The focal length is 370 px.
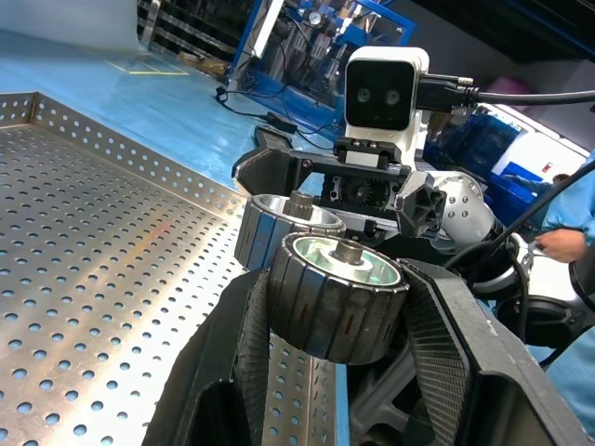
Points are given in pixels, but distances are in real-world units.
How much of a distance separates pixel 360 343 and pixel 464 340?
1.00 inches

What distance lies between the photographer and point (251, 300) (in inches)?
3.19

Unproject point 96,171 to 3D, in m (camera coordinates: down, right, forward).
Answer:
(-0.063, -0.237, 0.426)

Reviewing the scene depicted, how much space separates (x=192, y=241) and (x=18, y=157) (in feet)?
0.65

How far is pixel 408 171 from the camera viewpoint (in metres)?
0.21

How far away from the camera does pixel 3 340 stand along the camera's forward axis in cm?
21.6

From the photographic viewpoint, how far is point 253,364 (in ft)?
0.24

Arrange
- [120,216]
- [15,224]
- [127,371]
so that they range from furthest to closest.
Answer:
[120,216] → [15,224] → [127,371]

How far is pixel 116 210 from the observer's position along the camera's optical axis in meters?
0.38

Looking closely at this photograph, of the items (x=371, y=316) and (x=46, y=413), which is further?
(x=46, y=413)

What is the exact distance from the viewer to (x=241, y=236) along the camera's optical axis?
130 mm

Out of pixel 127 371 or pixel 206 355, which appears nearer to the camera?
pixel 206 355

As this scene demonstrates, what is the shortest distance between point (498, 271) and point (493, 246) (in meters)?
0.03

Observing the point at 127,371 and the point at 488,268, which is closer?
the point at 127,371

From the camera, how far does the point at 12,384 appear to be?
19.9cm

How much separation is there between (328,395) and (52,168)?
36.0 centimetres

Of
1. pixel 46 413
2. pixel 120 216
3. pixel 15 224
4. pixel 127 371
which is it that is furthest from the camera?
pixel 120 216

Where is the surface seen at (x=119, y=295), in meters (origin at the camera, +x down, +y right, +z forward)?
(0.056, -0.142, 0.288)

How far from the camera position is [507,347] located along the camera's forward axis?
6.3 cm

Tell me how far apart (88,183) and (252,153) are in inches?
10.74

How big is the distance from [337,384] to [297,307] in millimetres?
213

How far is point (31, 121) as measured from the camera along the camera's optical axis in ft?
1.48

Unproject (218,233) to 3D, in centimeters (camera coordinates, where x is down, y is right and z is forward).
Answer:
(1.0, -9.5, 43.7)
